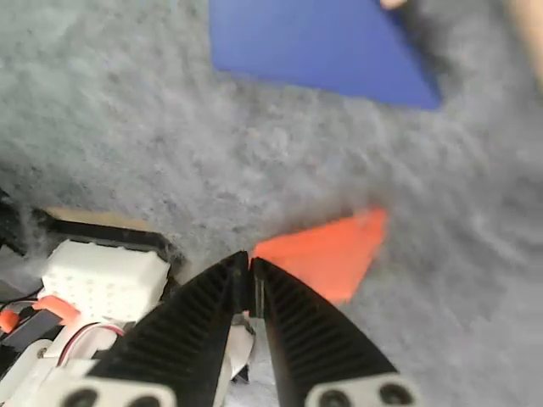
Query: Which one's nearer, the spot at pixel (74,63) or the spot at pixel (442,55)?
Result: I'd say the spot at pixel (442,55).
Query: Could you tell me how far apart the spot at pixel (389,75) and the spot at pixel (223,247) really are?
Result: Straight line: 0.090 metres.
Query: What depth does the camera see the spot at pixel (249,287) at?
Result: I'd say 0.119 metres.
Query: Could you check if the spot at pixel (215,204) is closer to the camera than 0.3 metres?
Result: yes
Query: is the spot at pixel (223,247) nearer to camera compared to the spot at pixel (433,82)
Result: no
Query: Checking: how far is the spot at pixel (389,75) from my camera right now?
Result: I'd estimate 0.078 metres.
